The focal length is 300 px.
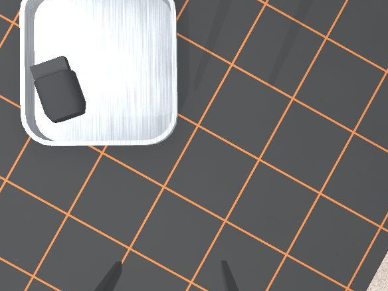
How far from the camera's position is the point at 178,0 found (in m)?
0.198

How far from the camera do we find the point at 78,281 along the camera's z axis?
0.641ft

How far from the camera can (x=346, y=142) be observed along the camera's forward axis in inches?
7.87

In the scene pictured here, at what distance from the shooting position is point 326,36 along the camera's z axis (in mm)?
200

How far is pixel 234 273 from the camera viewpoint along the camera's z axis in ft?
0.649

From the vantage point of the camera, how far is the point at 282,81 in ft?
0.653

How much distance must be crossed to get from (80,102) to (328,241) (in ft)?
0.593

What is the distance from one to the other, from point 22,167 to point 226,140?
13.3cm

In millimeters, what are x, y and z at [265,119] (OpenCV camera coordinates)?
(47, -17, 199)

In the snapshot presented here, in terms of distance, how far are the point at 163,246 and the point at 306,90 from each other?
138 mm

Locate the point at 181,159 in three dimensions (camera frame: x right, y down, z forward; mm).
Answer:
(-8, 9, 197)

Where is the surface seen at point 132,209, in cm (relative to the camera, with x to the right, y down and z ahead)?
(-4.0, 4.1, 19.6)

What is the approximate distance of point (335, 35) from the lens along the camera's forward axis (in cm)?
20.0

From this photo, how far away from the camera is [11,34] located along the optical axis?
195 millimetres

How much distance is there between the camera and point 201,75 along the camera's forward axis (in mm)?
198

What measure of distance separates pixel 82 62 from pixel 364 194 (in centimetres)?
20.2

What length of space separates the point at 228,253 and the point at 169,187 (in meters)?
0.058

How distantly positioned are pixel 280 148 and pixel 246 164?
24 mm
